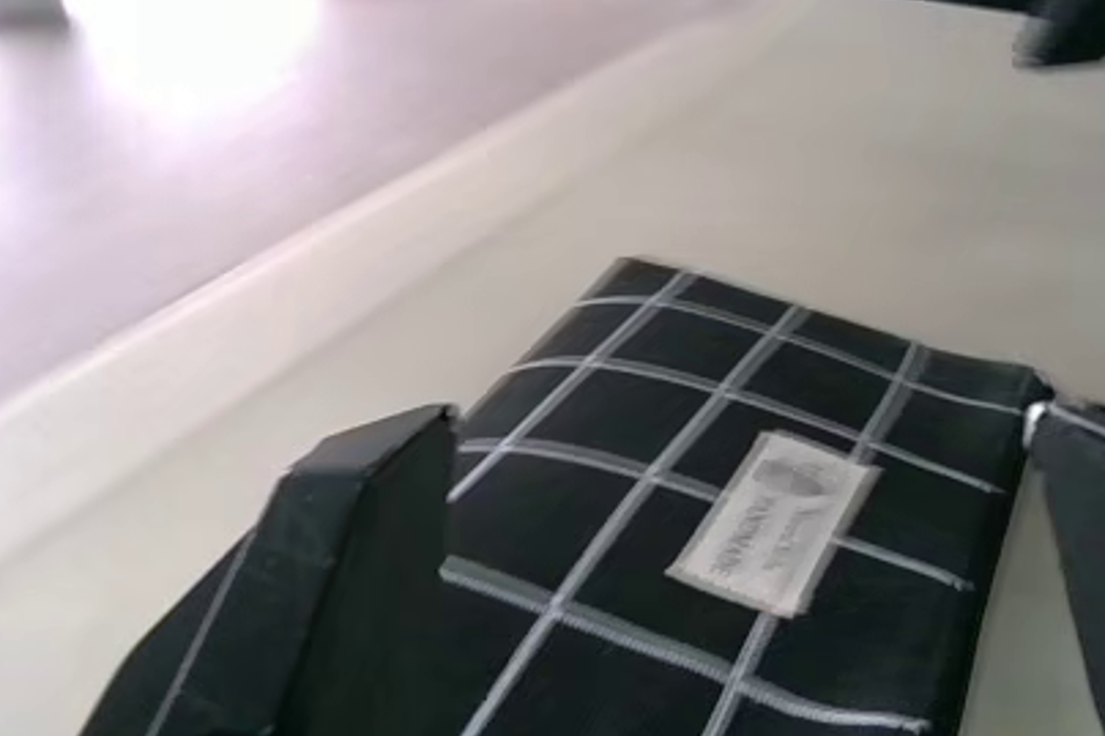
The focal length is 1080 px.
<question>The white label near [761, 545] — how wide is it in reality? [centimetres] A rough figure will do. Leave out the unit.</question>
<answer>3</answer>
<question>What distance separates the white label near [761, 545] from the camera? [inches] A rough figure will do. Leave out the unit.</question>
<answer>9</answer>
